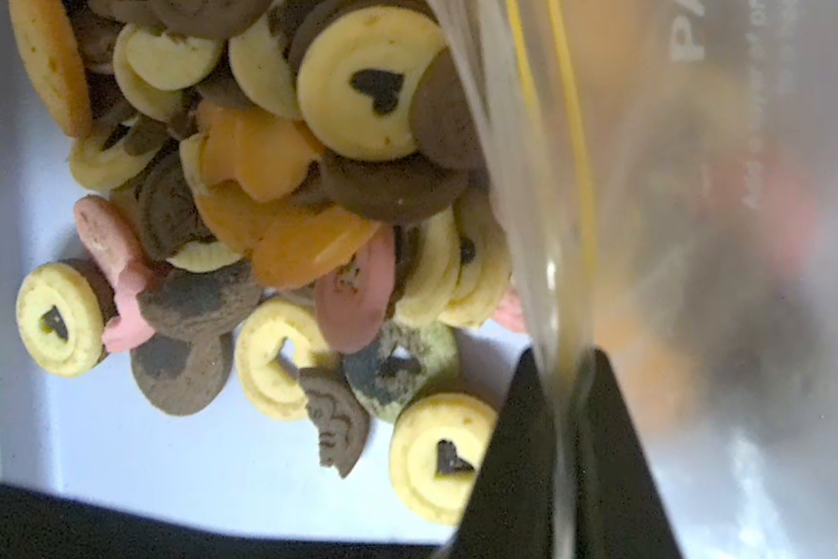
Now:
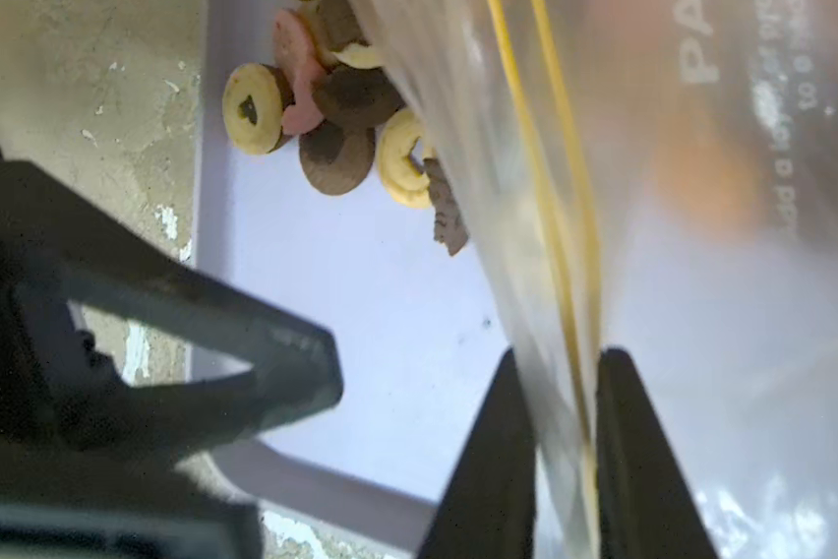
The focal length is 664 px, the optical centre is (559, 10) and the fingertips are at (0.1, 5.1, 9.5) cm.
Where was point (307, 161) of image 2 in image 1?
[143, 377]
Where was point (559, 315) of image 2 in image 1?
out of view
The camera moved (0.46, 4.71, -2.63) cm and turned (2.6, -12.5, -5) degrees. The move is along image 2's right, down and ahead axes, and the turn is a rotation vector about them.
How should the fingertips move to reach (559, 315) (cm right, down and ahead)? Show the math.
In image 1: out of view, so can't triangulate
Estimated depth: about 9.3 cm
Right of the camera: about 0.0 cm
Down from the camera: about 4.0 cm
Offset = (right, down, depth) - fingertips = (0.0, 4.0, 9.3) - (0.1, 5.1, 9.5) = (-0.1, -1.1, -0.2) cm
If I closed now, would that point be between the fingertips? maybe
